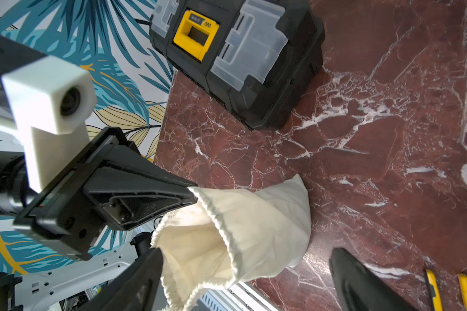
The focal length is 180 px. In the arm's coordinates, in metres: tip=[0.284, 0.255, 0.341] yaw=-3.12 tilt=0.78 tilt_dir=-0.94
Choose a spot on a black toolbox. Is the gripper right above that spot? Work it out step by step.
Black toolbox: at (238, 59)
Where the gripper would land: (323, 203)
Offset right in the picture ≈ -0.096 m
Offset up in the picture ≈ 0.227 m
Picture right, in the arm's axes = (cos(yaw), sin(yaw)) = (cos(-3.12), sin(-3.12)) = (-1.000, -0.022)
Picture up, in the arm's axes = (-sin(yaw), cos(yaw)) = (0.022, -1.000)
Move = offset right × picture right + offset up × picture up = -0.096 × (-1.000, -0.022) + 0.227 × (0.022, -1.000) = (0.101, -0.225) m
Goal = tip + move = (0.284, 0.255) + (0.101, -0.225) = (0.385, 0.030) m
Length of the move = √(0.101² + (-0.225)²) = 0.247 m
Lined up (within 0.02 m)? 0.247 ≥ 0.02, so no
